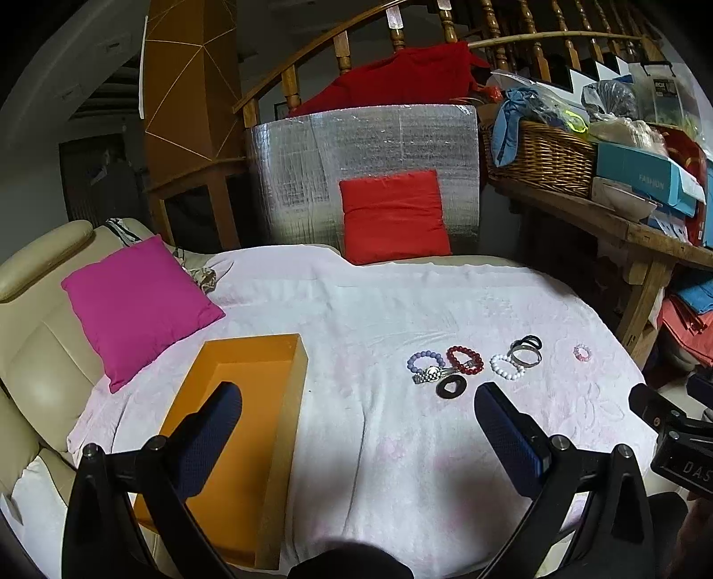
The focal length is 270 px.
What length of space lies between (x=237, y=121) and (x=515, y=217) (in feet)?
4.610

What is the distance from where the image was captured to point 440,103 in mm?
863

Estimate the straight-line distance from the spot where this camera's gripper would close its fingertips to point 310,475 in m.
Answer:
0.260

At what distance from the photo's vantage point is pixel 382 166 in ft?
3.460

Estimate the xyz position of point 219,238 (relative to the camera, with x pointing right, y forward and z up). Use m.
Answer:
(-0.585, 1.048, 0.290)

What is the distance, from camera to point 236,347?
1.562 ft

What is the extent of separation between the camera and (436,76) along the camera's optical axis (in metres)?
0.813

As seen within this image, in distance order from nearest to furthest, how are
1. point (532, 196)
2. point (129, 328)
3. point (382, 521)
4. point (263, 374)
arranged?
point (382, 521) < point (263, 374) < point (129, 328) < point (532, 196)

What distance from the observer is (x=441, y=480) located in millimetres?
273

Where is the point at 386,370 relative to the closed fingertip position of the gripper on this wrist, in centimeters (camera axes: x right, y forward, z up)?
(5.1, 31.8, -7.4)

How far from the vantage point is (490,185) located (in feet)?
3.381

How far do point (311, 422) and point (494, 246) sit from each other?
1178mm

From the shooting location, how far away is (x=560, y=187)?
60.7cm

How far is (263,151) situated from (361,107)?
470 mm

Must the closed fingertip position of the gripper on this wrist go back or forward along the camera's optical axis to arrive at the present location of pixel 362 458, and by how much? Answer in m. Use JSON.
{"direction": "forward", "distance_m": 0.186}

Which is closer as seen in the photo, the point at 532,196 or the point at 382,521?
the point at 382,521

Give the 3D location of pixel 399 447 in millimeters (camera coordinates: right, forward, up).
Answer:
(57, 323, -187)

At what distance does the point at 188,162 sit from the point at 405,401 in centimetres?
117.3

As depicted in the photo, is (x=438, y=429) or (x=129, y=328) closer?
(x=438, y=429)

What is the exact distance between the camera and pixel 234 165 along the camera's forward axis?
1003mm

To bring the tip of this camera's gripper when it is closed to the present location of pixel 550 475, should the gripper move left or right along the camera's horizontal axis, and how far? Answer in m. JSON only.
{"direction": "right", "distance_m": 0.053}

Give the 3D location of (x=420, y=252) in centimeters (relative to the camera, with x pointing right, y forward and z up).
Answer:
(23.7, 97.5, 19.5)

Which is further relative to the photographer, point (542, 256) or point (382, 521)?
point (542, 256)

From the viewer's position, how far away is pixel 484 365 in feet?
1.392

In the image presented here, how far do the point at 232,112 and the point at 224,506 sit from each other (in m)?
1.433

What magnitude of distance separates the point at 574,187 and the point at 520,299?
0.446 m

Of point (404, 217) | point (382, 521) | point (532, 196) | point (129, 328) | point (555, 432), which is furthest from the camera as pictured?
point (404, 217)
